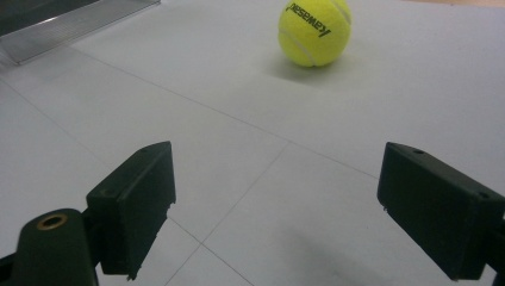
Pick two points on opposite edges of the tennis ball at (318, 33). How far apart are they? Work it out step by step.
Physical size: about 6.0 cm
Opposite edges: (279, 33), (349, 33)
Apparent size = 349 - 279 = 70 px
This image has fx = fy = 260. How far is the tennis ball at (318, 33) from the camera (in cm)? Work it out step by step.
Depth = focal length * physical size / apparent size = 260 * 6.0 / 70 = 22.3 cm
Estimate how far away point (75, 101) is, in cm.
26.6
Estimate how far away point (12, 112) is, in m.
0.266
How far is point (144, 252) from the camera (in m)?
0.074
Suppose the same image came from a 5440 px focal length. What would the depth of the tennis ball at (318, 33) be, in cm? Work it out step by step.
Depth = focal length * physical size / apparent size = 5440 * 6.0 / 70 = 466.3 cm
